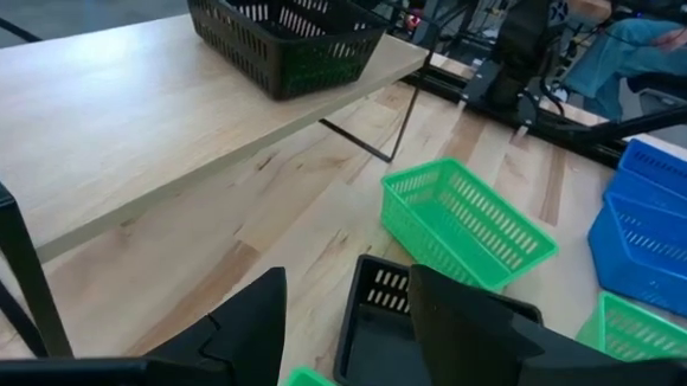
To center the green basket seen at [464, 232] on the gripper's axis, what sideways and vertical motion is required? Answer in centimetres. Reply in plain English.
To line the gripper up with the green basket seen at [464, 232] in its own frame, it should move 16.6 cm to the right and 11.3 cm down.
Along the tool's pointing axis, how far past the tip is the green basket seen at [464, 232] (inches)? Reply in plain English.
Moving straight along its axis, the tool tip reaches the level of the green basket seen at [464, 232] after 12.4 in.
